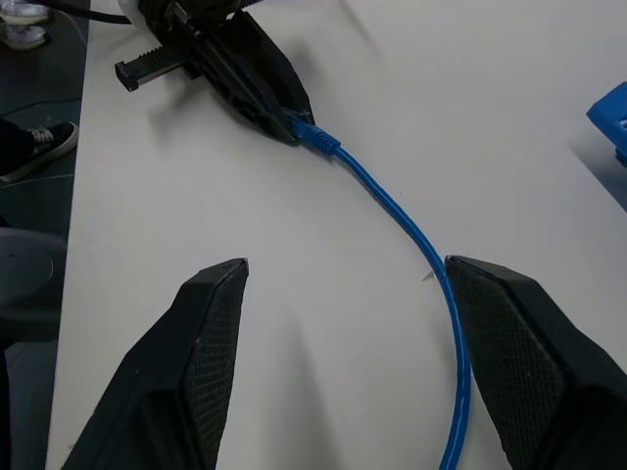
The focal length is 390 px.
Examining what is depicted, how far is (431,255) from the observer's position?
18.2cm

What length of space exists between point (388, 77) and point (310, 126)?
7.4 cm

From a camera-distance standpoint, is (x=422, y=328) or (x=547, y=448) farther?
(x=422, y=328)

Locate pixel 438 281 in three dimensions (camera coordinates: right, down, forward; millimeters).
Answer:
(60, 21, 178)

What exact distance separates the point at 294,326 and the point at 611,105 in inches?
7.36

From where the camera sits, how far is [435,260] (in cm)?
18.1

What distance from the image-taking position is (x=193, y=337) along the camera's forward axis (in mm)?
65

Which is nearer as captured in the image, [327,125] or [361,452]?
[361,452]

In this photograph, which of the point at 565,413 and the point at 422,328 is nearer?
the point at 565,413

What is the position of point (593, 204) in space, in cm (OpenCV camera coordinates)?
(14.8, -1.6, 19.9)

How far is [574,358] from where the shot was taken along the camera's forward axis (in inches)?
2.37

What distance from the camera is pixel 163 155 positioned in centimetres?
21.8

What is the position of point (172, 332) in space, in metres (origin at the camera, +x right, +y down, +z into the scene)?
(-0.024, 0.017, 0.067)

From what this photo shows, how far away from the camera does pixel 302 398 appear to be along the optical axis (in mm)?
153

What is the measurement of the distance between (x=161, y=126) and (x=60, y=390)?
0.147 m

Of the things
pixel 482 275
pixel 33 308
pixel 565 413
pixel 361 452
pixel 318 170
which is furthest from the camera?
pixel 33 308

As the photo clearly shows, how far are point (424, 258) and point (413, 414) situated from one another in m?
0.070

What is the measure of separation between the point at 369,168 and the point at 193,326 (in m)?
0.160

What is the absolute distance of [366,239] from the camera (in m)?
0.189

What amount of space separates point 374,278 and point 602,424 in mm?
123

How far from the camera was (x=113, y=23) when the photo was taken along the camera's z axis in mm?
275

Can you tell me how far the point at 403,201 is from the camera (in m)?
0.199

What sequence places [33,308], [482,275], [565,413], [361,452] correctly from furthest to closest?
[33,308], [361,452], [482,275], [565,413]
